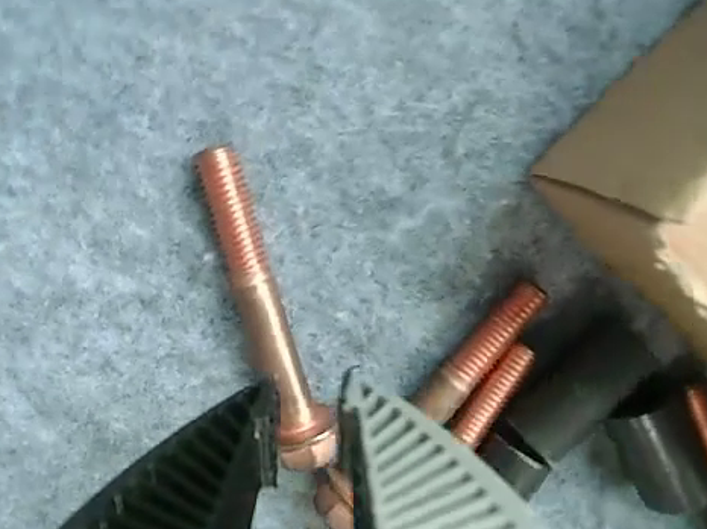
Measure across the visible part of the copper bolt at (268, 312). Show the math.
Physical size ≈ 8.0 cm
Edge pixels: (217, 147), (316, 467)
Apparent size = √((316 − 217)² + (467 − 147)²) = 335 px
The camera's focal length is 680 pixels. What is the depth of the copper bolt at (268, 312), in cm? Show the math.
Depth = focal length × physical size / apparent size = 680 × 8.0 / 335 = 16.2 cm
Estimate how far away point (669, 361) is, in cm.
17.9
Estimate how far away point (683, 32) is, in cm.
15.0
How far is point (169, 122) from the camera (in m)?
0.147
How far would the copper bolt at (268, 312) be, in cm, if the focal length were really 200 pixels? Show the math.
Depth = focal length × physical size / apparent size = 200 × 8.0 / 335 = 4.8 cm
